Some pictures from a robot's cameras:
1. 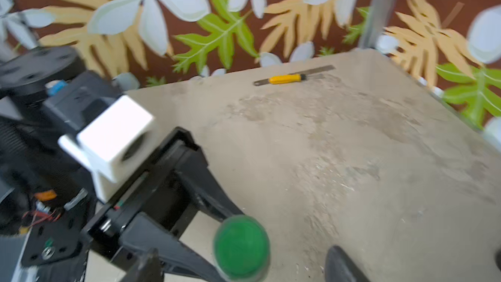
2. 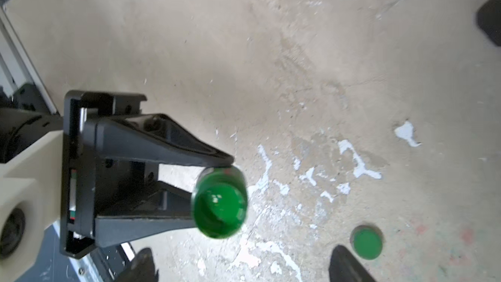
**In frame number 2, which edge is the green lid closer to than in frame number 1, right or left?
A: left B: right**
B

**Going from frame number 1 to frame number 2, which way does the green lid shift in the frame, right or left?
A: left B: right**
B

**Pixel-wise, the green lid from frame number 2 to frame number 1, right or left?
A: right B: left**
B

